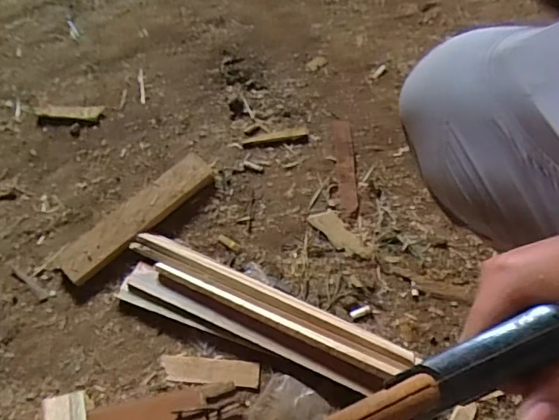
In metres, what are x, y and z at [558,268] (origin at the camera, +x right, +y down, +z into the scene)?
(0.150, 0.032, 0.279)

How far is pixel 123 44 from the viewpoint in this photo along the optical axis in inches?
35.82

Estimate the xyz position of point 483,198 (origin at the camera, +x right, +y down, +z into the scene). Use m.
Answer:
(0.180, -0.010, 0.456)

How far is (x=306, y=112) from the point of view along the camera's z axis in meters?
0.862

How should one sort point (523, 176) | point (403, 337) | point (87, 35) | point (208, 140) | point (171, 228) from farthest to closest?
point (87, 35), point (208, 140), point (171, 228), point (403, 337), point (523, 176)

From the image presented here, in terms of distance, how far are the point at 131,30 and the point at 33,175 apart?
321mm

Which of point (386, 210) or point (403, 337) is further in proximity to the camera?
point (386, 210)

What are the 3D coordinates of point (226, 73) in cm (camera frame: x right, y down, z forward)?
(-9.2, -23.8, 90.2)

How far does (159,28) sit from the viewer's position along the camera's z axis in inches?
36.56

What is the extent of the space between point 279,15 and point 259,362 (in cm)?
62.9

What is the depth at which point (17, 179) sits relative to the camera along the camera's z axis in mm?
788

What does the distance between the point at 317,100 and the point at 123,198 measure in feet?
1.166

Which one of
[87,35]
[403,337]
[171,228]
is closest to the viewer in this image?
[403,337]

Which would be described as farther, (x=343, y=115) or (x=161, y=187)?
(x=343, y=115)

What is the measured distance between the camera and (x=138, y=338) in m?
0.672

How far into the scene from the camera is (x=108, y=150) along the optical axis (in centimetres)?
81.7

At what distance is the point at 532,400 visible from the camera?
10.35 inches

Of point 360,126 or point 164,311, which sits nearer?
point 164,311

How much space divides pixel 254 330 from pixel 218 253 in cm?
13.4

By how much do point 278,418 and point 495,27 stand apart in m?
0.487

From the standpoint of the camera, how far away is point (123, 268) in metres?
0.709

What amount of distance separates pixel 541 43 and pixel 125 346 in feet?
1.880

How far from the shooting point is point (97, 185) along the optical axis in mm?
788
